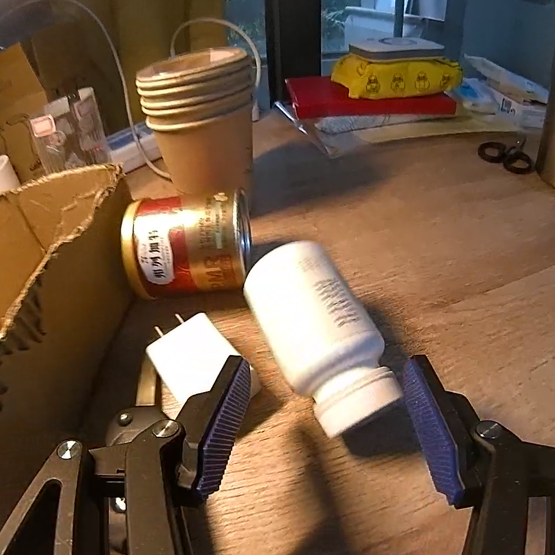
Prompt: Direction check: does moving the white charger plug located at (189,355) to the toppled white plastic bottle mean going left or right in the image?
Response: right

Prompt: If the fingers spread to 5 centimeters, is the toppled white plastic bottle too wide for them? True or false?
Response: false

